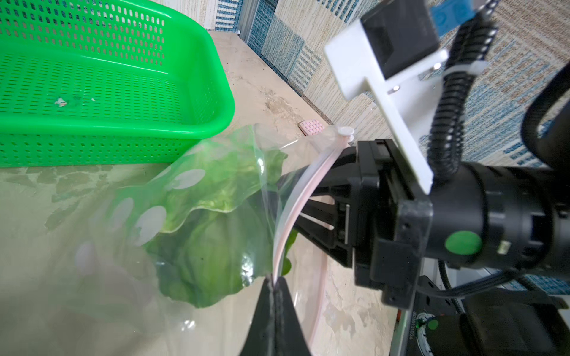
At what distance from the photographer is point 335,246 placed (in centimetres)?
14.2

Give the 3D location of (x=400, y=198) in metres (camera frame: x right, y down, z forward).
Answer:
(0.064, 0.012, 0.101)

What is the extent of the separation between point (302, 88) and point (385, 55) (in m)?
0.542

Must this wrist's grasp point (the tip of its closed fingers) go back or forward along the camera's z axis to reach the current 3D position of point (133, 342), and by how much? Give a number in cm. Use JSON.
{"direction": "forward", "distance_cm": 7.8}

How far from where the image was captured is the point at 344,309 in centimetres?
27.2

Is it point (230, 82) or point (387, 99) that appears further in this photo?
point (230, 82)

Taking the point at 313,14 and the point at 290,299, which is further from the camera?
the point at 313,14

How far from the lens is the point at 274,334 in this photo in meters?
0.065

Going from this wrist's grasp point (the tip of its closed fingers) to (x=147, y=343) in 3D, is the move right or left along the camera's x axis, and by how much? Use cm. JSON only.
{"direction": "left", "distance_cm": 11.3}

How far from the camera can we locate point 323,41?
0.523 meters

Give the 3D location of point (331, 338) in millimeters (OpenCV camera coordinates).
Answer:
(68, 191, 244)

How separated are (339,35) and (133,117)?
1.005 ft

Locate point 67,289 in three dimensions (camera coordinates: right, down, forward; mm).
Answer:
(-182, 96, 174)

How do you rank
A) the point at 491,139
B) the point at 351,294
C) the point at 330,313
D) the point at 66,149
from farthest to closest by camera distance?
1. the point at 491,139
2. the point at 351,294
3. the point at 330,313
4. the point at 66,149

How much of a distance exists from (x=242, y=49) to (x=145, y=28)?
0.302 metres

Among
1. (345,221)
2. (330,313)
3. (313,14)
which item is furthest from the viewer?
(313,14)

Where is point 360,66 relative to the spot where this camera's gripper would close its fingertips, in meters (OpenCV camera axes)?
(0.042, -0.101, 0.005)

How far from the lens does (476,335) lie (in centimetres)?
23.0

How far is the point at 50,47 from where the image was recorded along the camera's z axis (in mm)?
291

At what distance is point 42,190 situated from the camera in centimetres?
20.4

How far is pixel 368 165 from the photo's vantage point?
0.123 metres

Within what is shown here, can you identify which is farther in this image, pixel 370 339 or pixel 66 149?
pixel 370 339

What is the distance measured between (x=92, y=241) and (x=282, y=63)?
0.602m

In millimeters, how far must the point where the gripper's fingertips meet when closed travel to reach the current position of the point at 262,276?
52

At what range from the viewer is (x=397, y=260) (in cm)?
10.6

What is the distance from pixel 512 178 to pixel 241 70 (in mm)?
513

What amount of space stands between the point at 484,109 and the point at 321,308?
46.5 centimetres
